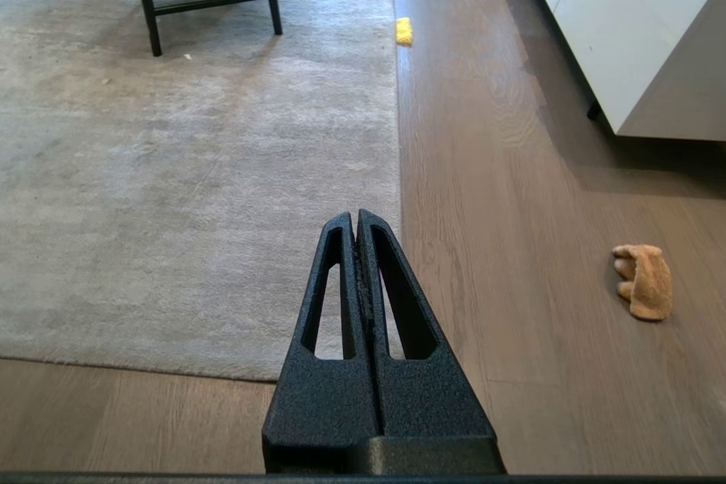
Which has the larger distance to the camera, the cloth or the rug?
The rug
Looking at this picture, how long is the cloth, in centimetres?
14.1 cm
how far is it the cloth to the rug
(in centimetres)
101.8 cm
